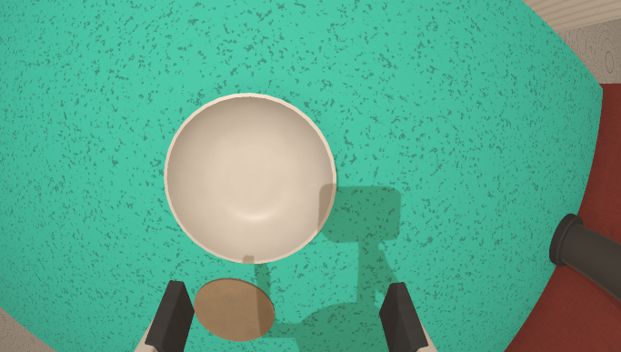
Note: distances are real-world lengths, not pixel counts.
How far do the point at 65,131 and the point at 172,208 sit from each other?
182 mm

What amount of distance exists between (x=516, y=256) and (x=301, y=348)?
32.9cm

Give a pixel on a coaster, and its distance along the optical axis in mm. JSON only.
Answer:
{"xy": [234, 309], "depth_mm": 279}

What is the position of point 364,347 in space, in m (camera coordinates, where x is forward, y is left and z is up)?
(0.313, -0.075, -0.228)

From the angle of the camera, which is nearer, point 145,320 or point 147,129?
point 147,129

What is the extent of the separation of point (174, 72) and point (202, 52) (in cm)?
3.4

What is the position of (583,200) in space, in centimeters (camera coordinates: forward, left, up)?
(31.3, -48.1, -4.5)

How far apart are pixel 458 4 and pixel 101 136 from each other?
426 mm

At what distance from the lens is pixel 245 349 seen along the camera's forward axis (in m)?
0.298

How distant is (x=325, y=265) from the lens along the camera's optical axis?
11.09 inches

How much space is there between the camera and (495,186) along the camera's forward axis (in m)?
0.286

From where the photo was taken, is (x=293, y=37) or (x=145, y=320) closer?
(x=293, y=37)

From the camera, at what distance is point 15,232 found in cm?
23.7

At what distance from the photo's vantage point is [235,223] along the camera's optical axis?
0.834 feet

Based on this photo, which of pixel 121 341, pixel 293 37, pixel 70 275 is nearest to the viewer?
pixel 293 37

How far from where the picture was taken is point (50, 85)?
212mm

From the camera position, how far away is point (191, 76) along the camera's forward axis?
23.3cm

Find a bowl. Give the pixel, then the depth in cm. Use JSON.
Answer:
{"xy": [250, 178], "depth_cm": 25.3}

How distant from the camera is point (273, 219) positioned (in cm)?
25.8
